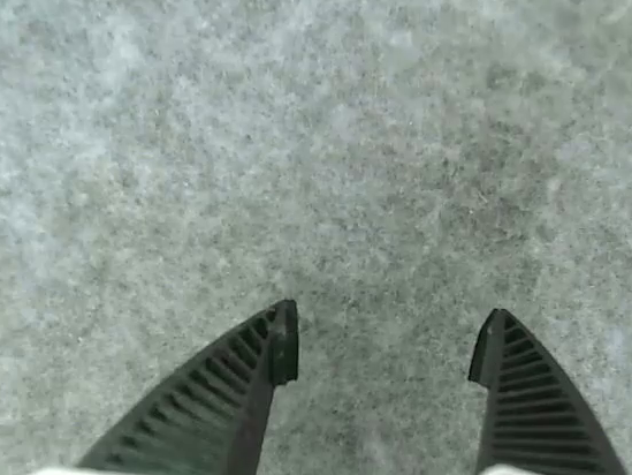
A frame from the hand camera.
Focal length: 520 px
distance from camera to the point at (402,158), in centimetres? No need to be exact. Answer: That's 14 centimetres.
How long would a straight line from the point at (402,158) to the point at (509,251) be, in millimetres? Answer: The distance is about 40 millimetres.
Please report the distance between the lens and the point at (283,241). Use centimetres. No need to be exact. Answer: Looks like 14 centimetres.
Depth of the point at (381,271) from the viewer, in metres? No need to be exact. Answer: The point at (381,271) sits about 0.14 metres away.
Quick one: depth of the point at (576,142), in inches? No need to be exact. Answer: The depth is 6 inches.
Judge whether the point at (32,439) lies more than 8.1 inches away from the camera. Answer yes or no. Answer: no
